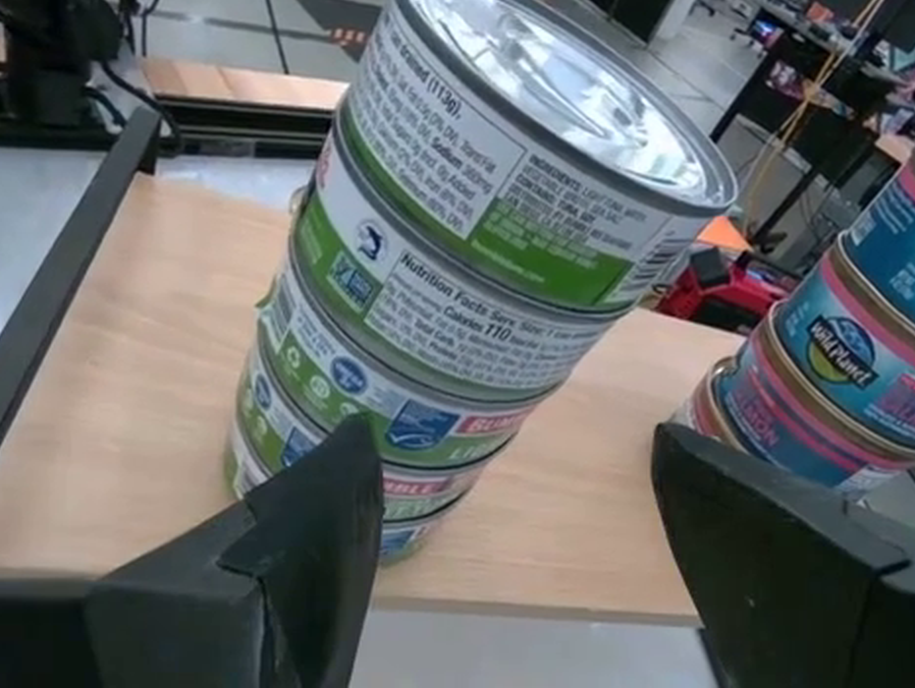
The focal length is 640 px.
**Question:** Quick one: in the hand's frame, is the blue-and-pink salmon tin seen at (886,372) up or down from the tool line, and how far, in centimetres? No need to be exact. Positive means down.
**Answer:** 4

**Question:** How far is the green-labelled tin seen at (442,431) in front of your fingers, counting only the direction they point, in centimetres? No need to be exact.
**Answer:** 4

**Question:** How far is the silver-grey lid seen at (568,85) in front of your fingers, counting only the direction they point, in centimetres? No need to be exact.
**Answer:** 4

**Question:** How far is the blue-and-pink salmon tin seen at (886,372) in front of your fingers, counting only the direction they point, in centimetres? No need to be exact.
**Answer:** 11

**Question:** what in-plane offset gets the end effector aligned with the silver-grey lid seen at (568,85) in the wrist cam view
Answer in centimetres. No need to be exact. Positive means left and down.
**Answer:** (-1, -6)

